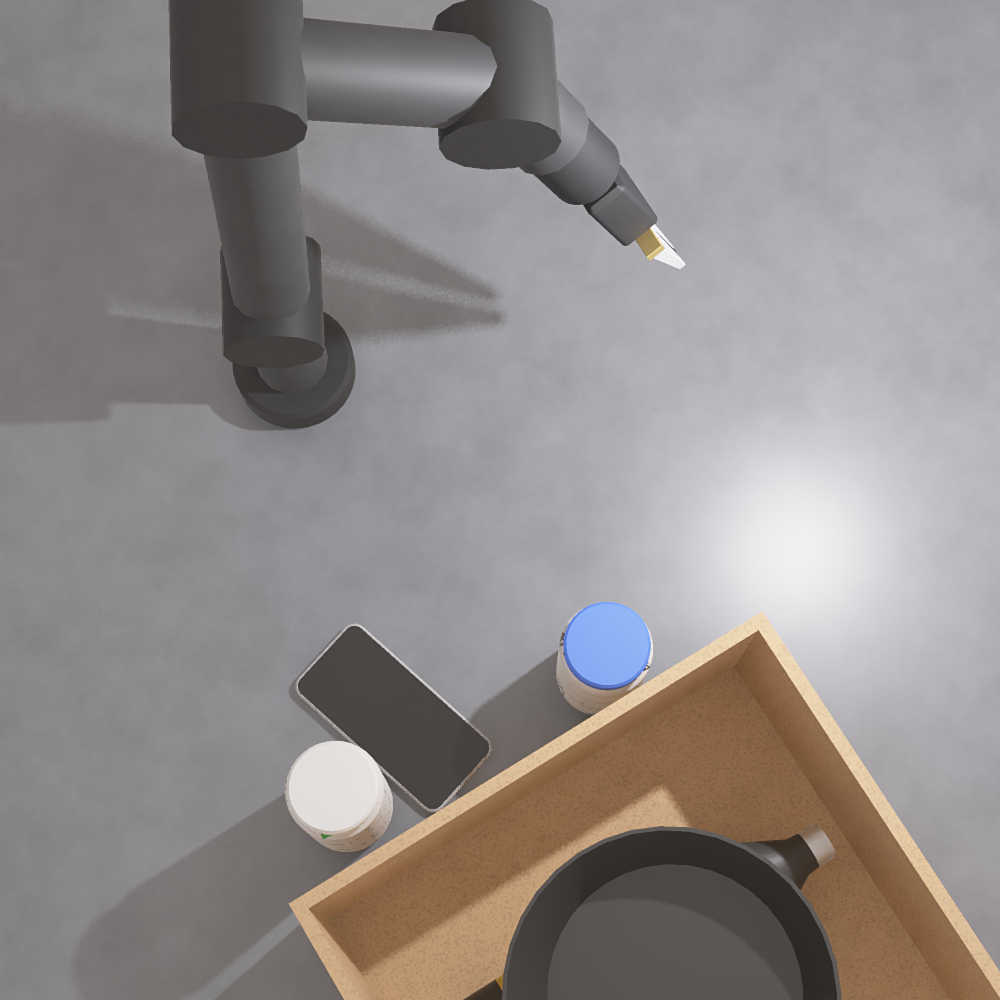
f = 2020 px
From where the picture was taken, the jar at column 339, row 796 is about 5 ft away.
The phone at column 394, row 717 has a depth from the camera of 5 ft.
The depth of the spot at column 910, row 871 is 5 ft.
